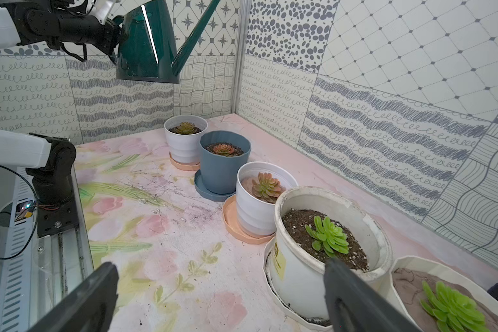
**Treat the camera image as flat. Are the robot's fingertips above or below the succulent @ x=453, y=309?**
above

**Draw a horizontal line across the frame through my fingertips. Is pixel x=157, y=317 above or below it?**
below

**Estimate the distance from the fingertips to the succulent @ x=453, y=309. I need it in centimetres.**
35.5

